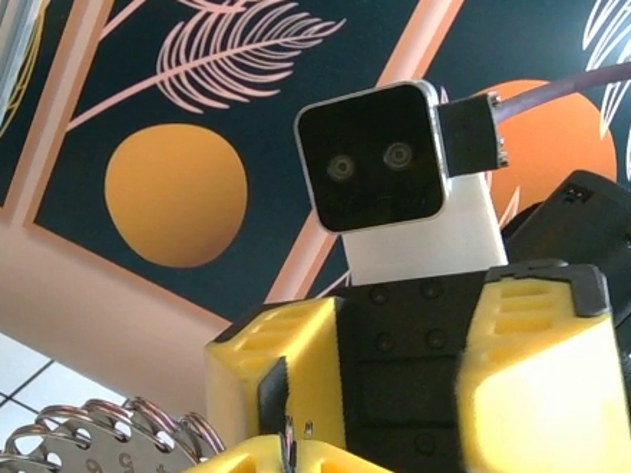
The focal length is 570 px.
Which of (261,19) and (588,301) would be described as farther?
(261,19)

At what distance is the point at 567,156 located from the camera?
657 millimetres

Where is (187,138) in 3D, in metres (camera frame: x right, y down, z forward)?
(-0.152, -0.116, 0.669)

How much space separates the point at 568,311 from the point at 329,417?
0.06m

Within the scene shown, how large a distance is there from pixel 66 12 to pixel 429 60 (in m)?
0.41

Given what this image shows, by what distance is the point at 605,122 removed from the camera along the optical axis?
0.65 m

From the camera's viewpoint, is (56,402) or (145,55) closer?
(56,402)

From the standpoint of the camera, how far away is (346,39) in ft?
2.10

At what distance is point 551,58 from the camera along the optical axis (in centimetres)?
63.5

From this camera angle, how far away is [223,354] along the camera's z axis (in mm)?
128

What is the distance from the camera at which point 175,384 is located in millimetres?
729

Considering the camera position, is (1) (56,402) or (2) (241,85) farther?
(2) (241,85)

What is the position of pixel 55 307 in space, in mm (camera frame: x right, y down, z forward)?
(-341, 93, 718)

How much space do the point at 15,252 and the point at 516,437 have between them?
0.74 m

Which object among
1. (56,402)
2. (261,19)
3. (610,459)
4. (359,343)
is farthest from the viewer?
(261,19)

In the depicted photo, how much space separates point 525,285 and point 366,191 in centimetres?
6.0

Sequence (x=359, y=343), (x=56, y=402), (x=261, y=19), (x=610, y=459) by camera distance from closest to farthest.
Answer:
(x=610, y=459) < (x=359, y=343) < (x=56, y=402) < (x=261, y=19)

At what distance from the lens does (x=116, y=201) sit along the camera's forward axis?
68.8 cm

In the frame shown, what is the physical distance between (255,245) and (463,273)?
0.53 meters

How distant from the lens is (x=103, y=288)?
0.71 metres

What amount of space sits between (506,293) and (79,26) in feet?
2.13

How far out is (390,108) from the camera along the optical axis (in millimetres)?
175

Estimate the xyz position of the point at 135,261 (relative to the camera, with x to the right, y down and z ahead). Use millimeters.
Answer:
(-228, 32, 703)
